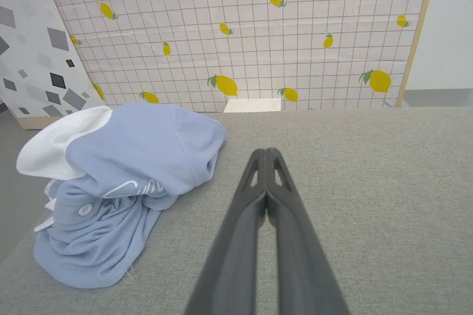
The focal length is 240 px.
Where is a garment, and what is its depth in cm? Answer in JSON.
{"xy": [128, 181], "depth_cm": 21.6}
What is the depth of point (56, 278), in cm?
20.5
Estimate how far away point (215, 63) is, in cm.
88.5
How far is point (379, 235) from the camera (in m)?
0.222
